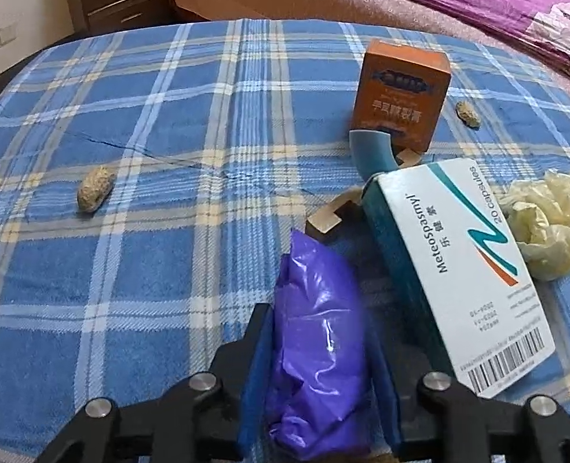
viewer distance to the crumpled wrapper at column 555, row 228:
0.109 metres
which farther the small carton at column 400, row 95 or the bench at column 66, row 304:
the small carton
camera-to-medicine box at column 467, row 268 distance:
0.110 metres
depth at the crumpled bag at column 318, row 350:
0.102 metres
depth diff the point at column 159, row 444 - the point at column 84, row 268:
-0.083 metres
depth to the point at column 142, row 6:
1.230 metres
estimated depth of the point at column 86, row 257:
0.144 metres
